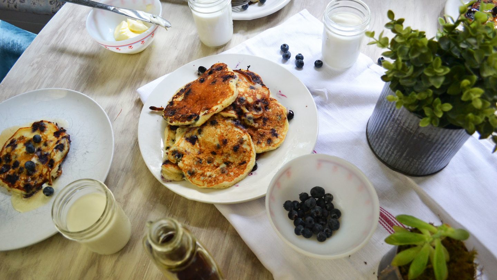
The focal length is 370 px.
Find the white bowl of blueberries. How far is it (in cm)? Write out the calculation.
Location: (322, 206)
Opposite edges: (270, 183), (375, 229)
Span in the image = sqrt((375 - 270)**2 + (229 - 183)**2) = 115 px
Real span ~ 13.6 cm
Depth = focal length * real span / span in the image = 370 * 13.6 / 115 = 43.8 cm
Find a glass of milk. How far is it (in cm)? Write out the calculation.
Location: (91, 217)
Opposite edges: (60, 191), (125, 244)
Span in the image = sqrt((125 - 60)**2 + (244 - 191)**2) = 84 px
Real span ~ 10.3 cm
Depth = focal length * real span / span in the image = 370 * 10.3 / 84 = 45.4 cm
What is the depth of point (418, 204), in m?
0.484
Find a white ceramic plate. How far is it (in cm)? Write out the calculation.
Location: (268, 161)
Opposite edges: (138, 141), (317, 113)
Span in the image = sqrt((317 - 138)**2 + (141 - 113)**2) = 181 px
Real span ~ 26.8 cm
Depth = focal length * real span / span in the image = 370 * 26.8 / 181 = 54.8 cm
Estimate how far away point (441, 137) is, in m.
0.416
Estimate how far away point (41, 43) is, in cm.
73.1
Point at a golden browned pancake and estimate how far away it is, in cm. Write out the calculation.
Location: (201, 97)
Opposite edges: (166, 121), (235, 74)
Span in the image = sqrt((235 - 166)**2 + (121 - 74)**2) = 83 px
Real span ~ 12.4 cm
Depth = focal length * real span / span in the image = 370 * 12.4 / 83 = 55.3 cm
